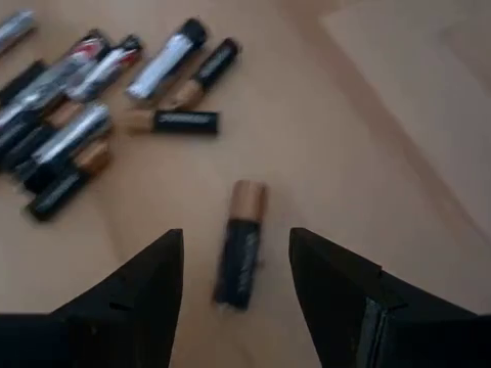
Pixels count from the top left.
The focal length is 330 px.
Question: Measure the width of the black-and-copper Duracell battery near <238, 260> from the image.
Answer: approx. 1.3 cm

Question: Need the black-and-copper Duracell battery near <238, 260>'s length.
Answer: approx. 5.0 cm

